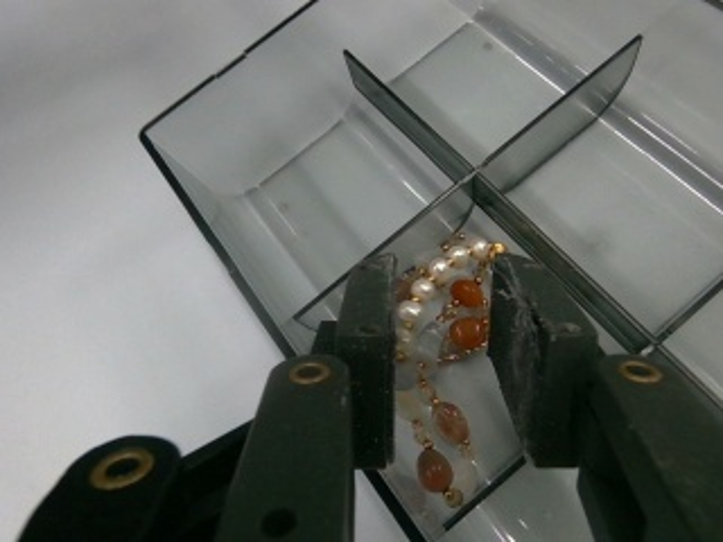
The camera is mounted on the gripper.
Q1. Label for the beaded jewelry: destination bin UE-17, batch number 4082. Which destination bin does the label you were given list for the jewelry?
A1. UE-17

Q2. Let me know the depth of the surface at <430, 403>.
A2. approximately 12.5 centimetres

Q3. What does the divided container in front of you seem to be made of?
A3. It seems to be made of clear, slightly smoky plastic.

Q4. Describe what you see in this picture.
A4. Two dark gripper fingers reach around beaded jewelry with pearly and orange-brown beads in a compartment of a clear divided box on a white surface.

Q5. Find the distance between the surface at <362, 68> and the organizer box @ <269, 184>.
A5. approximately 5.0 centimetres

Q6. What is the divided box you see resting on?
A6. A white surface

